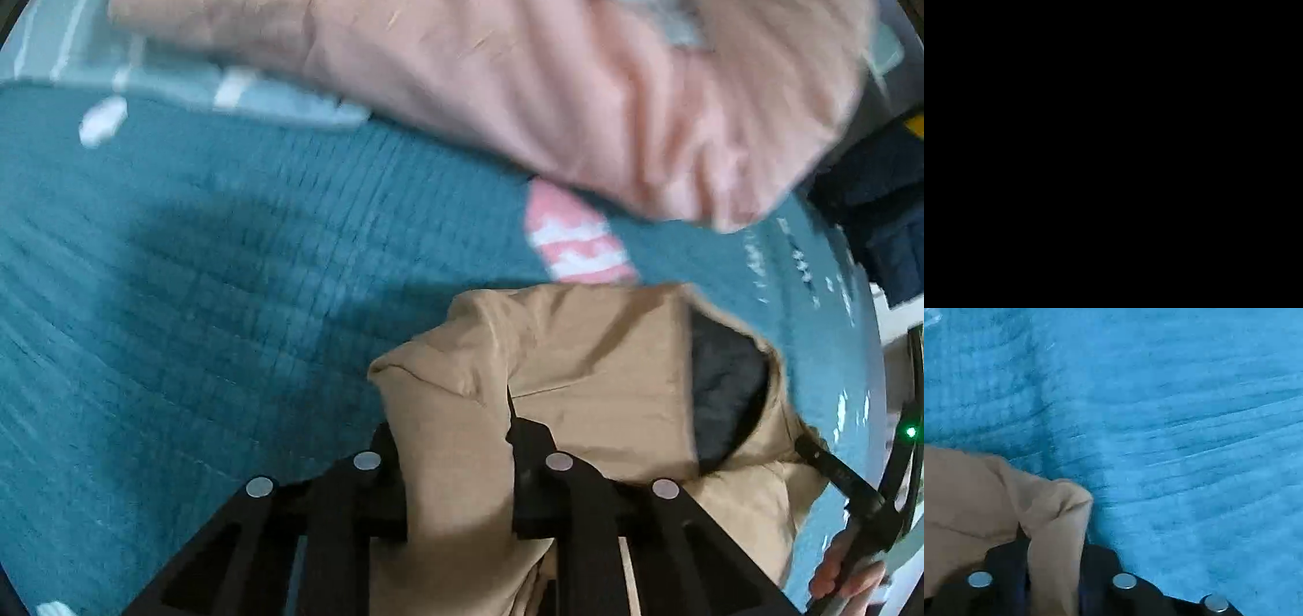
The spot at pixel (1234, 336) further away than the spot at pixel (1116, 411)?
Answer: Yes
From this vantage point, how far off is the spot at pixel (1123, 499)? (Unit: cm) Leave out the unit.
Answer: 14.1
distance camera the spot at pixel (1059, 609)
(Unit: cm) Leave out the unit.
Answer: 8.4
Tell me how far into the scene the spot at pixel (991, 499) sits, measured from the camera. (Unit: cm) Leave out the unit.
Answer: 11.8
